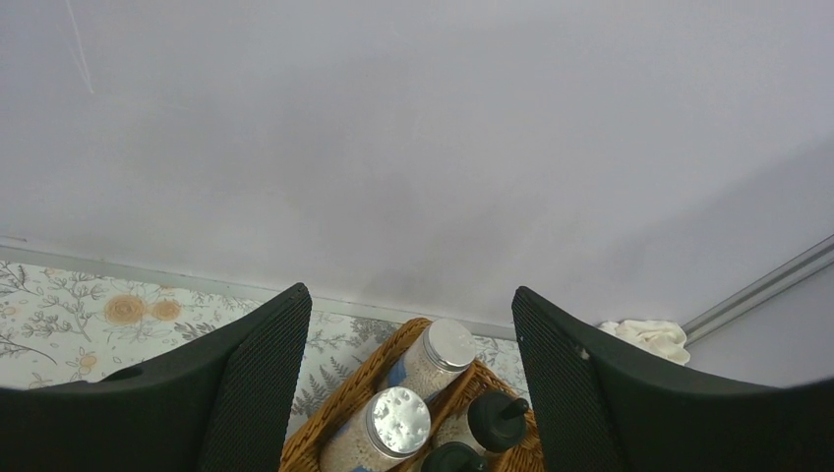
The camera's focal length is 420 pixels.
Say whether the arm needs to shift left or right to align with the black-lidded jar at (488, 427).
right
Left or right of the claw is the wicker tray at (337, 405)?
left
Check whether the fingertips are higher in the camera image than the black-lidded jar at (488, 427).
yes
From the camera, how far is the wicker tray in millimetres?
447
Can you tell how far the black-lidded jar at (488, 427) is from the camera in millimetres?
445
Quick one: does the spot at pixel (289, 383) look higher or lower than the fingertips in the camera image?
lower
